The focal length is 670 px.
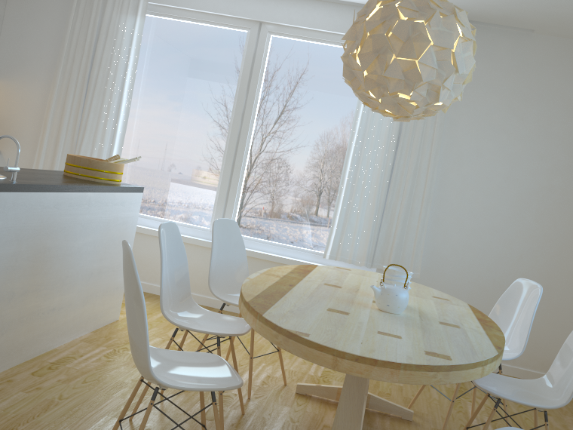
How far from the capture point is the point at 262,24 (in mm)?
5630

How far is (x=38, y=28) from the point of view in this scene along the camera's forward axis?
5907 mm

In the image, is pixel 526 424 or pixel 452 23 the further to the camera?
pixel 526 424

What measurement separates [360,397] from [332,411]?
122 cm

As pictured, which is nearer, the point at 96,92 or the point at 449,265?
the point at 449,265

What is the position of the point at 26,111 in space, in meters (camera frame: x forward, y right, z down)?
(5.95, -2.32, -0.93)

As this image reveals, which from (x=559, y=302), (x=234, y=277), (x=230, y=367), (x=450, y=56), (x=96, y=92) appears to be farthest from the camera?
(x=96, y=92)

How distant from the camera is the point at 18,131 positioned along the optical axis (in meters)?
5.97

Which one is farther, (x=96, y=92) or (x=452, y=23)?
(x=96, y=92)

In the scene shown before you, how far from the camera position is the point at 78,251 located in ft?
12.8

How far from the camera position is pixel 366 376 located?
2.11m

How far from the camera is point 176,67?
5801 mm

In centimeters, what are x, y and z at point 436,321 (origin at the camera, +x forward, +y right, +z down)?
(294, 66, 47)

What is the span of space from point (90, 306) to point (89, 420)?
1.33 m

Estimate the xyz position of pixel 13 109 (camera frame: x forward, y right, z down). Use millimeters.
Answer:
(5969, -2435, -948)

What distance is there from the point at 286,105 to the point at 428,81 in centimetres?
285

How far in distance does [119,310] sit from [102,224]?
0.85 m

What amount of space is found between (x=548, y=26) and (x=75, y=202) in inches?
143

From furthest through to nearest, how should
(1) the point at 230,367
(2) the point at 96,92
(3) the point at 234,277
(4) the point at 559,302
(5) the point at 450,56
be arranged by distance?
(2) the point at 96,92 → (4) the point at 559,302 → (3) the point at 234,277 → (5) the point at 450,56 → (1) the point at 230,367

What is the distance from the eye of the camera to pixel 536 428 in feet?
9.71

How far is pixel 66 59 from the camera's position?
581 centimetres

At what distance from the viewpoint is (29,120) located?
5.95 m

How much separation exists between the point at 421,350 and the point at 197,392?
1660 millimetres
